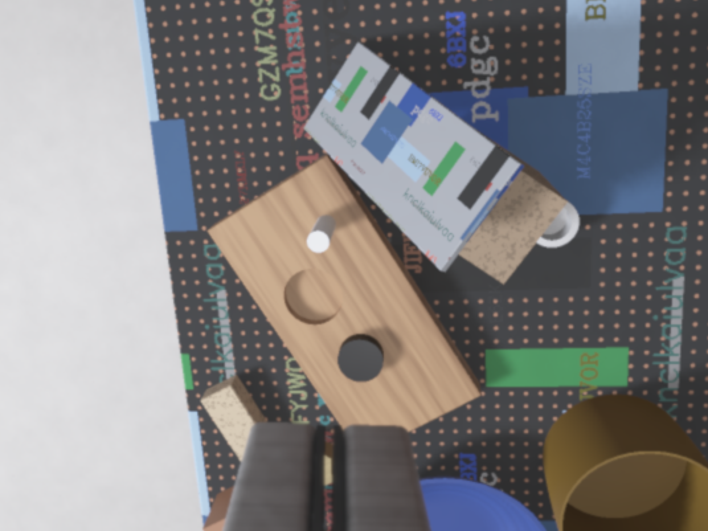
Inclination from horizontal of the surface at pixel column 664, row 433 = 89°
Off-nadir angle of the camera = 19°
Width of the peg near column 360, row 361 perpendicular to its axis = 2.9 cm
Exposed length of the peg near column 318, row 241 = 3.8 cm
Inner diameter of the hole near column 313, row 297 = 3.8 cm
